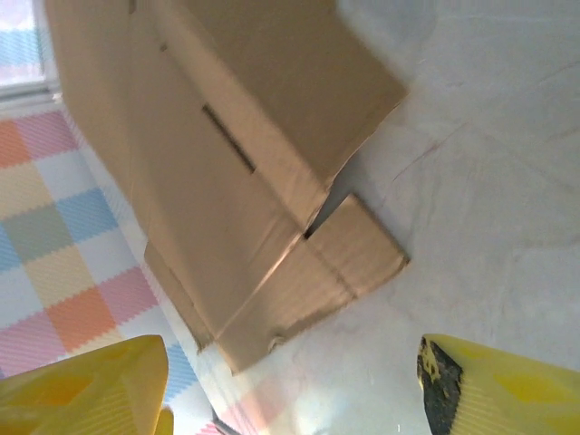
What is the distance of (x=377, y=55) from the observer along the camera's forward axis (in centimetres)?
13.6

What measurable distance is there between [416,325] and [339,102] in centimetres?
11.4

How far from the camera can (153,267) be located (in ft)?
1.759

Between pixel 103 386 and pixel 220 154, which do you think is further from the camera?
pixel 220 154

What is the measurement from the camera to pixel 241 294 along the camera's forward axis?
332 mm

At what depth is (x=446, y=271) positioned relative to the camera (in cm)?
15.1

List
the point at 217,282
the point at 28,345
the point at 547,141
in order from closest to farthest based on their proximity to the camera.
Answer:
1. the point at 547,141
2. the point at 217,282
3. the point at 28,345

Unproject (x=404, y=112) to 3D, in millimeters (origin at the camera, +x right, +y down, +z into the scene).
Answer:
(46, -41, 137)

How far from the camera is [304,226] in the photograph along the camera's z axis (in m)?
0.214

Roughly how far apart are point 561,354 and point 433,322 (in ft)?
0.164

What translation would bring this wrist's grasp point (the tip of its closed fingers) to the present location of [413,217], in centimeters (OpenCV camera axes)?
(5.4, -3.6, 6.1)

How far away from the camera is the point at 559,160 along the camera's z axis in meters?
0.105

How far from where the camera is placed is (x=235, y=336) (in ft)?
1.291

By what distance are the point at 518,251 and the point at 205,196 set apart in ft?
0.786

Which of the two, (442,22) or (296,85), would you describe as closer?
(442,22)

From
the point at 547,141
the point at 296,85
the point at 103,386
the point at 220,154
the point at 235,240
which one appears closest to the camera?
the point at 103,386

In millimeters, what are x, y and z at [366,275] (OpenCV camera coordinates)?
(43, 30, 190)

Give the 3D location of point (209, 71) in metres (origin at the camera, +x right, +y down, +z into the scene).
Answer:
(-0.048, -0.093, 0.223)

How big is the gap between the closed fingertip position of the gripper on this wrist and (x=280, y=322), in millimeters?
207

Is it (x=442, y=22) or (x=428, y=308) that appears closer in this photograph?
(x=442, y=22)

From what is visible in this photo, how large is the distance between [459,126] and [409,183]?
0.032m

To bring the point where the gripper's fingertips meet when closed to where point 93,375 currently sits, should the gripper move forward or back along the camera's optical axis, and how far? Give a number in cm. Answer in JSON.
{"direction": "back", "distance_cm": 2.3}

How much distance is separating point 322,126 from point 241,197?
0.116m

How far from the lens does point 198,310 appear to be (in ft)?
1.481

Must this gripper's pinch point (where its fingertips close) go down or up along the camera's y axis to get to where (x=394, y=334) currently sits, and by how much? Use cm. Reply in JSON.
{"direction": "down", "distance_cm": 2.8}

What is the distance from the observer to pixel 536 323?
0.426ft

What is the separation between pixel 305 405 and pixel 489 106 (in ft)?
0.973
